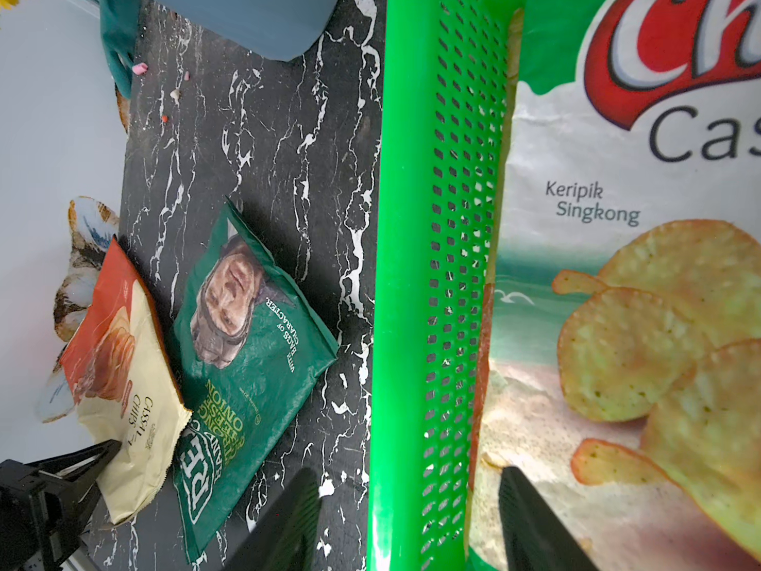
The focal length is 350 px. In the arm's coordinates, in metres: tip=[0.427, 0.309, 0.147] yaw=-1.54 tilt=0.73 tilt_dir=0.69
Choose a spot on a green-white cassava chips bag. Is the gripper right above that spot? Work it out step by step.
Green-white cassava chips bag: at (680, 293)
Spot straight below the gripper: (491, 414)
Error right in the image ≈ 0.073 m
Error up in the image ≈ 0.052 m
Image right, in the arm's axes = (cos(yaw), sin(yaw)) = (cos(-1.54), sin(-1.54)) = (0.031, -1.000)
Image up, in the arm's axes = (-sin(yaw), cos(yaw)) = (1.000, 0.031)
Move = error right × image right + error up × image up = 0.073 × (0.031, -1.000) + 0.052 × (1.000, 0.031) = (0.054, -0.071) m
New position = tip + move = (0.427, 0.309) + (0.054, -0.071) = (0.481, 0.238) m
Distance to move = √(0.054² + (-0.071)²) = 0.089 m
Lined up (within 0.02 m)? 0.089 ≥ 0.02, so no
